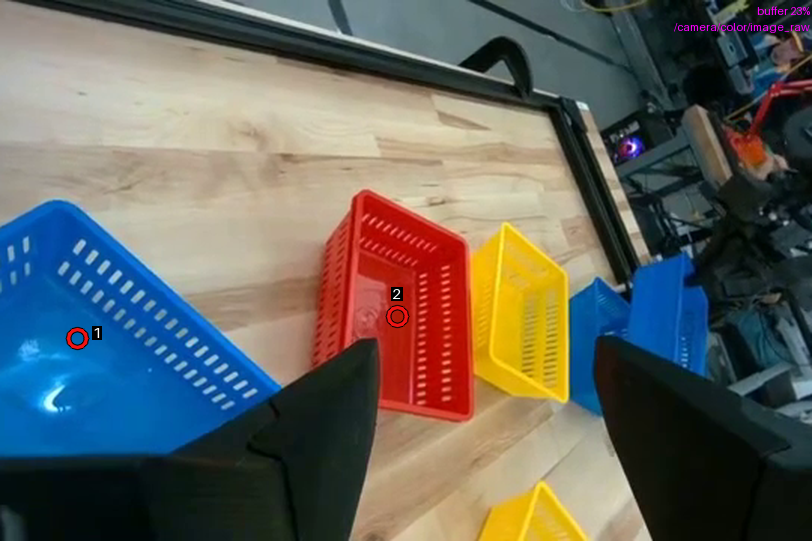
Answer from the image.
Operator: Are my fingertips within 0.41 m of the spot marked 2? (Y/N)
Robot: Y
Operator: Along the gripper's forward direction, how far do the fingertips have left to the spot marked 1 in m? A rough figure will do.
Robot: 0.13 m
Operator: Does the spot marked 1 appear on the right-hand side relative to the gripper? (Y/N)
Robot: N
